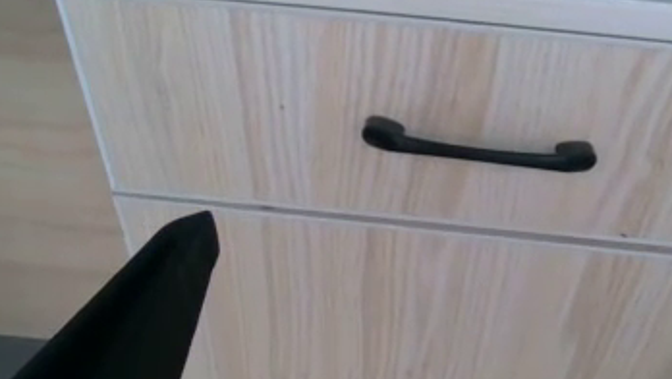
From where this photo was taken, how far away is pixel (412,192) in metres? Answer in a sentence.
It's about 0.386 m away.
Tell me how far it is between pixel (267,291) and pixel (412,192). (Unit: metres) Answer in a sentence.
That's roughly 0.137 m.
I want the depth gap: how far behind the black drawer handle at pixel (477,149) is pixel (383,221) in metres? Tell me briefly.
Just about 0.060 m.
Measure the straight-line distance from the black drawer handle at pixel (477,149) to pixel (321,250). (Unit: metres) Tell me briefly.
About 0.134 m.
